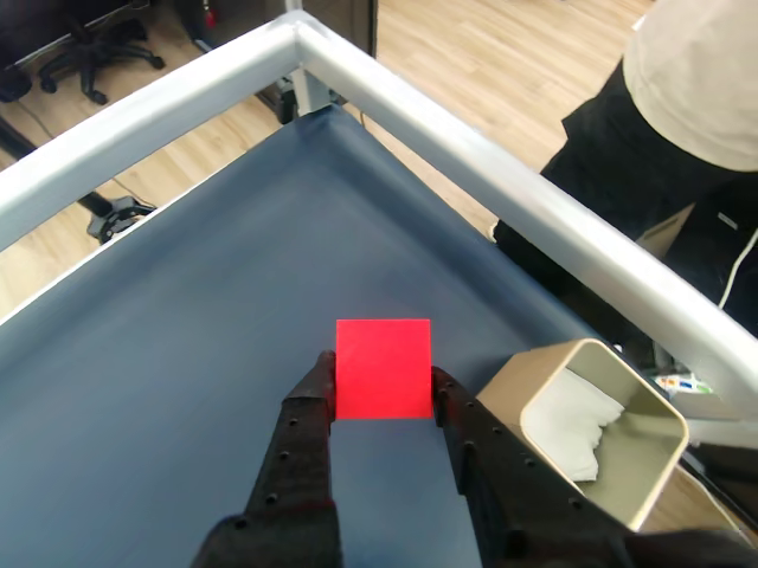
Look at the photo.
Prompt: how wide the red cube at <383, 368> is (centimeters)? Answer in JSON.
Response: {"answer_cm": 3.9}

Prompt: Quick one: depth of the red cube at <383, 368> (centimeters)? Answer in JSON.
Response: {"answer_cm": 11.9}

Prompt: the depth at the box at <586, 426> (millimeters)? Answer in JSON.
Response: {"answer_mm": 208}

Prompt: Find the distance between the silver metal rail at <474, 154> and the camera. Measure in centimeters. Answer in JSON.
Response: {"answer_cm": 20.9}

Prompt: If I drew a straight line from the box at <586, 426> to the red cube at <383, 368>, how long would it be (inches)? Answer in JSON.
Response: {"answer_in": 7.4}

